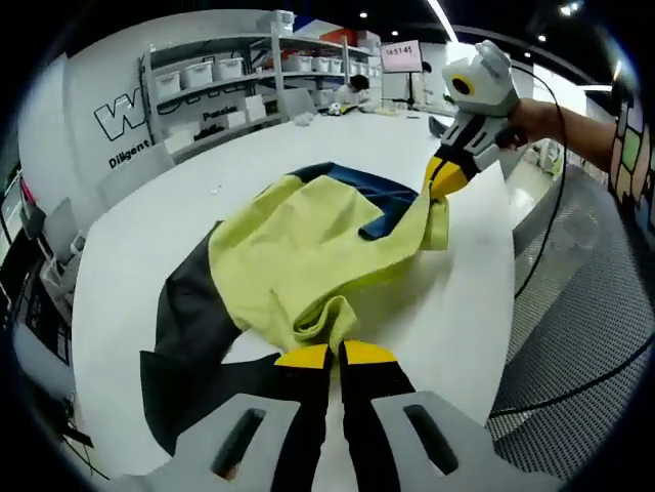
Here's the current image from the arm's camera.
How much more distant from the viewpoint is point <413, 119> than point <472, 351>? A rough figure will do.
1001 mm.
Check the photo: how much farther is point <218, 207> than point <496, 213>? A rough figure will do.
74 mm.
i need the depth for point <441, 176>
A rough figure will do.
196 mm.
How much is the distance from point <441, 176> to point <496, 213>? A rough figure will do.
215 mm.
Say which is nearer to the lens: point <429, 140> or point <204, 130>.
Point <429, 140>.
